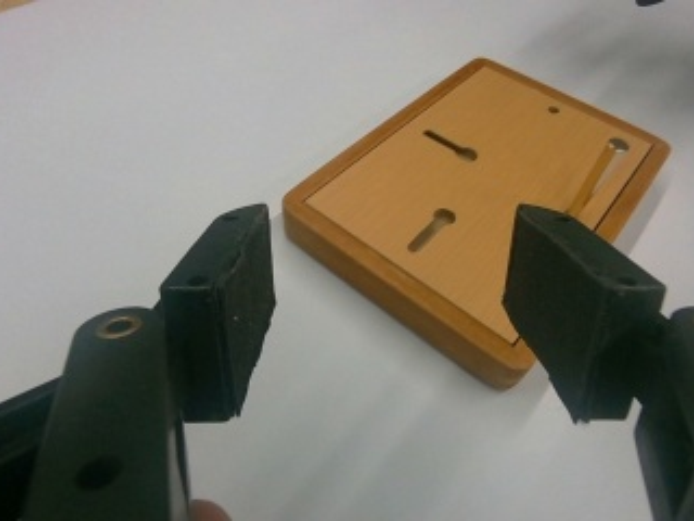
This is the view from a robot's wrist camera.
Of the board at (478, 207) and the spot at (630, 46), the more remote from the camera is the spot at (630, 46).
